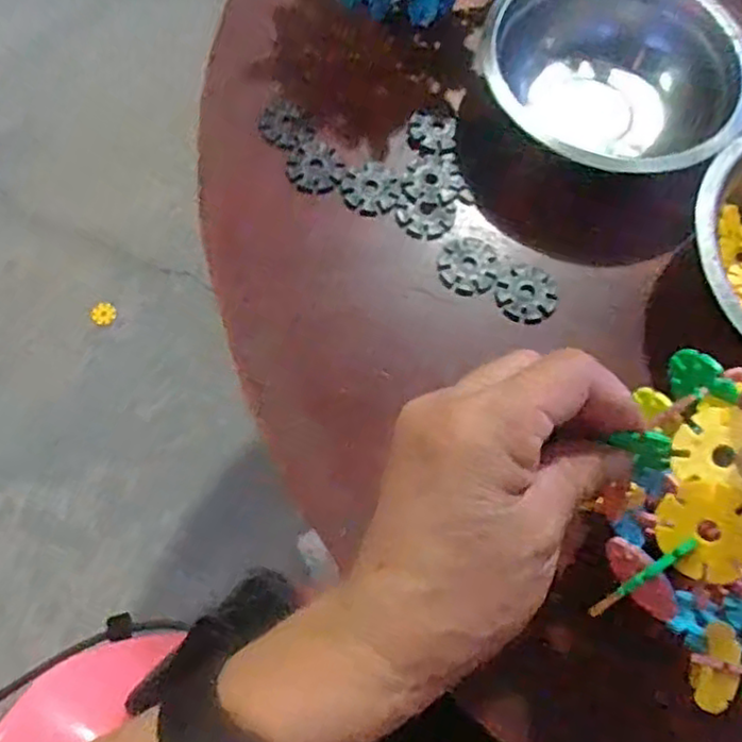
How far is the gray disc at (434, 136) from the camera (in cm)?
39.7
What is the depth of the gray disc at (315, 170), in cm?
38.0
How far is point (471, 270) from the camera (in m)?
0.362
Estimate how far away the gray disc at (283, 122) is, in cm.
39.0
